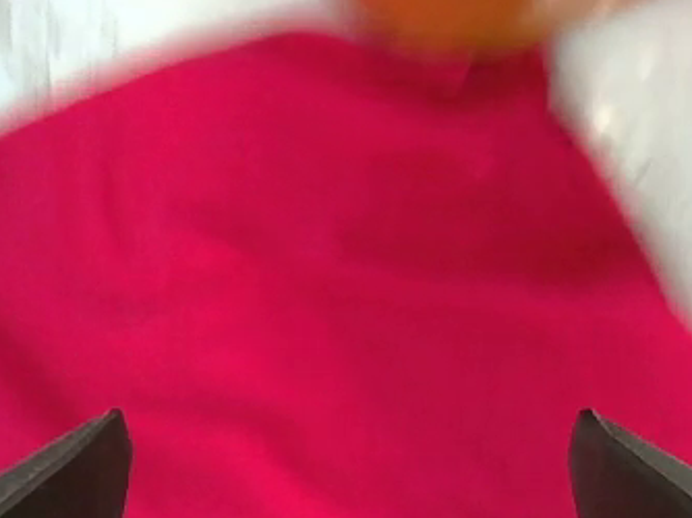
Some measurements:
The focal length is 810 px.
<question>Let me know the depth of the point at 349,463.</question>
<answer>32.9 cm</answer>
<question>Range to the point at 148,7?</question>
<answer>38.1 cm</answer>
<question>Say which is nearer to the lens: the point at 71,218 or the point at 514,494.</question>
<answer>the point at 514,494</answer>
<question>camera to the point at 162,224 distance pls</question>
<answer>36.5 cm</answer>
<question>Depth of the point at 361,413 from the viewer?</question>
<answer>32.9 cm</answer>
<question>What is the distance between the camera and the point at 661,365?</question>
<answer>29.6 cm</answer>
